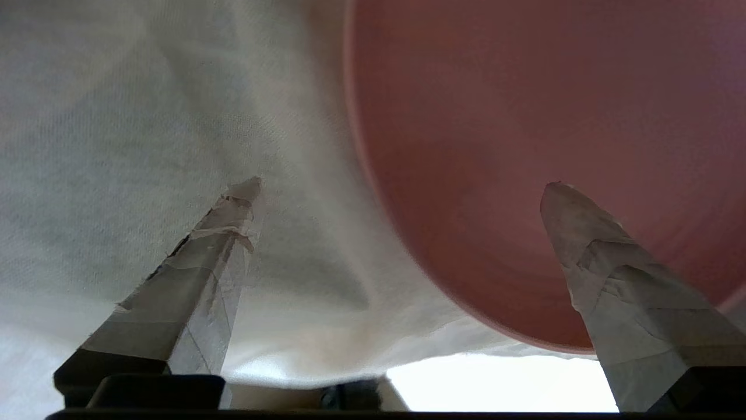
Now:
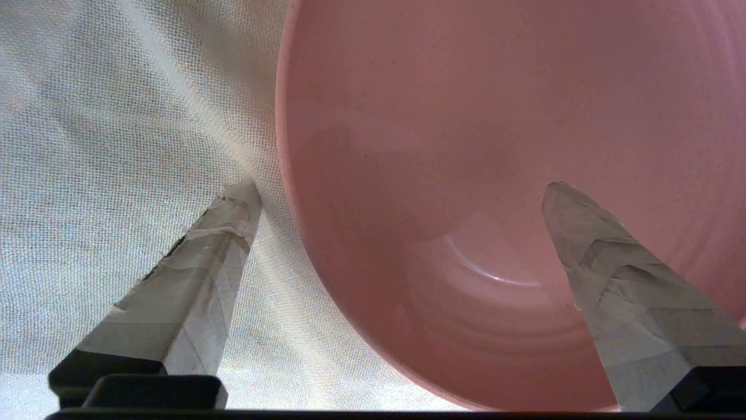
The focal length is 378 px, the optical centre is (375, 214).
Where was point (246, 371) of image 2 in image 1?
[310, 301]
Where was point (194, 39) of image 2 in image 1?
out of view
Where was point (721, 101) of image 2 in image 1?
out of view
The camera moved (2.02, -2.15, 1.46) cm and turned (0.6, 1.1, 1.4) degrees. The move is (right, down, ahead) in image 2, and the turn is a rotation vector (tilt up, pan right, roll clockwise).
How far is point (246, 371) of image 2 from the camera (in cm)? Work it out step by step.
Same point in image 1: (310, 301)
Lens distortion: small
Without the rotation = (310, 301) rotated by (-0.6, -1.1, -1.4) degrees = (305, 307)
Disparity in y = 307 - 371 = -64 px
Pixels from centre = 307 - 214 = 93 px
Depth = (focal length * move down - pixels from centre * move ahead) / disparity = (378 * (-2.15) - 93 * 1.46) / (-64) = (-812.7 - 135.78) / (-64) = -948.48 / (-64) = 14.8 cm
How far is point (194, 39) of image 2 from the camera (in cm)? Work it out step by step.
Same point in image 1: out of view, so can't triangulate
Depth: about 10.6 cm
